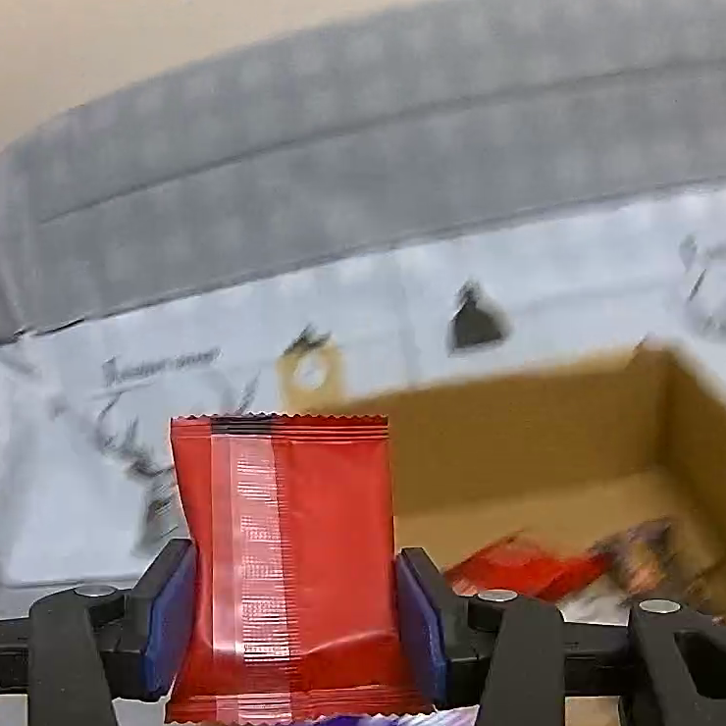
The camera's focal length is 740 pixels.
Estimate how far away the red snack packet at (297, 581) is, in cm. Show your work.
Real size ≈ 5.2 cm
Edges: (297, 417), (297, 721)
Size in the image = 721 − 417 = 304 px
Depth = focal length × real size / size in the image = 740 × 5.2 / 304 = 12.7 cm
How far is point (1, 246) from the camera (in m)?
0.787
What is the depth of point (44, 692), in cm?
7.0
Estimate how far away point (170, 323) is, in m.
0.765
